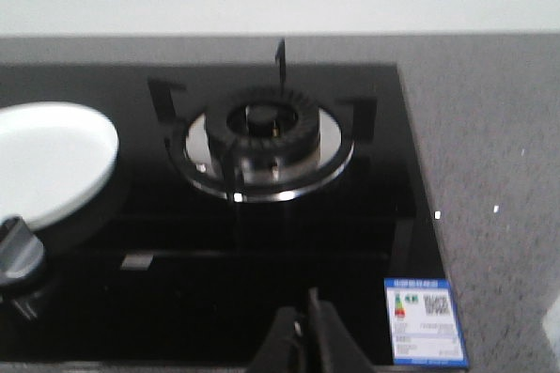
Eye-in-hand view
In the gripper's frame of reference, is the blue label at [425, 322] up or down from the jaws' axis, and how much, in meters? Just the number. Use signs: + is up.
-0.108

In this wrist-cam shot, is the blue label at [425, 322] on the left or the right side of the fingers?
right

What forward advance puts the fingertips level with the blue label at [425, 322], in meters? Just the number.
0.172

